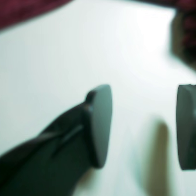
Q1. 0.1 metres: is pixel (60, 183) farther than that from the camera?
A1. no

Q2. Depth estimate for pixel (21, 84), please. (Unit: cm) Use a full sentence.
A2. The range from the camera to pixel (21, 84) is 15.7 centimetres.

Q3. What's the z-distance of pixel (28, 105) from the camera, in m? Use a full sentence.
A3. Pixel (28, 105) has a depth from the camera of 0.154 metres.

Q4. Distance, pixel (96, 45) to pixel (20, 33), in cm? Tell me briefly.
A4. Straight-line distance, pixel (96, 45) to pixel (20, 33): 5.4 centimetres.

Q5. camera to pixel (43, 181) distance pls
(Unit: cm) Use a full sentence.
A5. From the viewpoint of this photo, pixel (43, 181) is 6.9 centimetres away.

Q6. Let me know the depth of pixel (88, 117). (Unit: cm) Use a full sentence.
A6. The z-distance from the camera to pixel (88, 117) is 8.7 centimetres.

